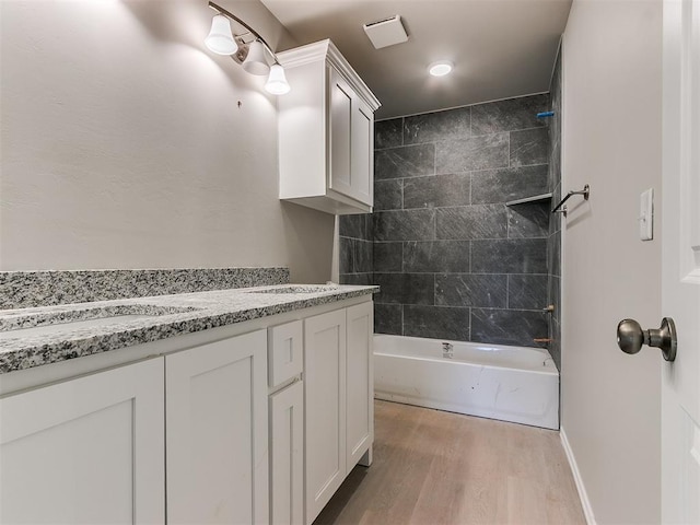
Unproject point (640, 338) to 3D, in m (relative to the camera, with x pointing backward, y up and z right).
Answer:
(-0.54, -0.11, 0.44)

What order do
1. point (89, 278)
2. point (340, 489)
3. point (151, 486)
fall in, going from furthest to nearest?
point (340, 489)
point (89, 278)
point (151, 486)

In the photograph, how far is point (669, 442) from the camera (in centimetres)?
55

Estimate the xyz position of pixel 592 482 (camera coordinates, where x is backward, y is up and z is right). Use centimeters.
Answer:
(-146, -89, 98)

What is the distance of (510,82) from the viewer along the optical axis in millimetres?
2736

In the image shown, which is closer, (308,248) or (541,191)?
(308,248)

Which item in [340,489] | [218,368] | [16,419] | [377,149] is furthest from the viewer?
[377,149]

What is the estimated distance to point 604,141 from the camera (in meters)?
1.30

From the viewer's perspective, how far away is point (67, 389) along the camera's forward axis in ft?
1.83

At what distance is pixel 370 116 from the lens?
2.40 meters

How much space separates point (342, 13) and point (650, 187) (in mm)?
1764

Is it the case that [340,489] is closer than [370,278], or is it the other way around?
[340,489]

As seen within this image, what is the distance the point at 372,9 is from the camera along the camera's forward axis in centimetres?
193

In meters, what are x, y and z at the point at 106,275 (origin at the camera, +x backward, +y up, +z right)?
(-1.15, -0.04, -0.78)

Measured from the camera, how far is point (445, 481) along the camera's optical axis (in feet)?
5.70

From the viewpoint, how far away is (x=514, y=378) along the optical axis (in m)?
2.40

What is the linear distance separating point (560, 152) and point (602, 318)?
52.2 inches

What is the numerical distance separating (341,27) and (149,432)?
7.25 ft

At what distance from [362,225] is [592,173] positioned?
78.3 inches

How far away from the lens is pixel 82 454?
0.58 meters

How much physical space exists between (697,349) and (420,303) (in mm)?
2927

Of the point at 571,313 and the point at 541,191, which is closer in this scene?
the point at 571,313

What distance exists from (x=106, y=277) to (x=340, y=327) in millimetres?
843
